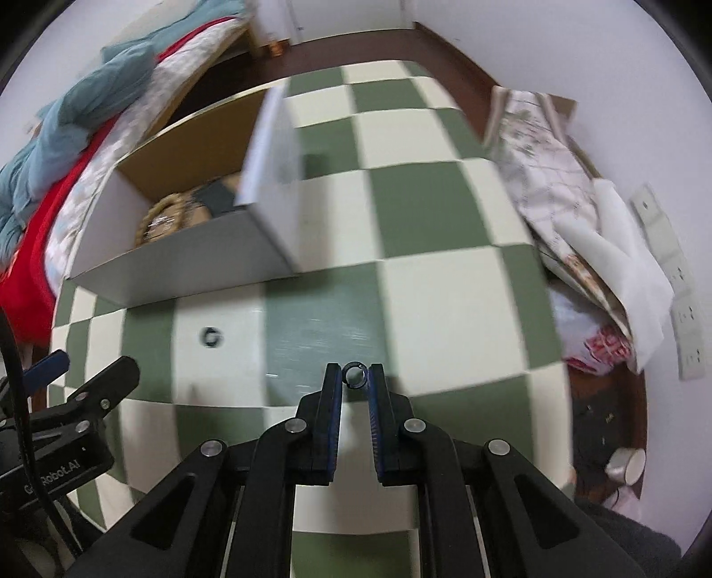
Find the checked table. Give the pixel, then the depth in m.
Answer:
[445,213], 0.173 m

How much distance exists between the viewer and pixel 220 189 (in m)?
0.139

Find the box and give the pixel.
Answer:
(177, 262)

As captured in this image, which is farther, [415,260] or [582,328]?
[582,328]

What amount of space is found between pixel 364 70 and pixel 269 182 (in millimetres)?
278

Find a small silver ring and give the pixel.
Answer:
(354, 375)

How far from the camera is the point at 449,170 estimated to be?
7.27 inches

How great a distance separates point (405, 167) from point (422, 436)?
187 mm

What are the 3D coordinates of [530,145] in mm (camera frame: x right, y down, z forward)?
(401, -358, 451)

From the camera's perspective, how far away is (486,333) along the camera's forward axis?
0.474 ft

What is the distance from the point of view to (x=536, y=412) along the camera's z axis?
0.125 metres

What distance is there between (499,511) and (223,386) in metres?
0.163

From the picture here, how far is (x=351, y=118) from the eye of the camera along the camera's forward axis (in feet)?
0.723

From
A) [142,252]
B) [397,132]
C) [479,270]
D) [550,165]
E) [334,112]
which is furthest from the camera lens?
[550,165]

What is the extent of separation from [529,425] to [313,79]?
41.5cm

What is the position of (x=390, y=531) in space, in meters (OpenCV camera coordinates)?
(0.021, 0.130, 0.115)

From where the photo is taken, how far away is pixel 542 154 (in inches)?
17.75

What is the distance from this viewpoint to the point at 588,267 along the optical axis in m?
0.359

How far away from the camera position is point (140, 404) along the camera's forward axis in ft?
0.520
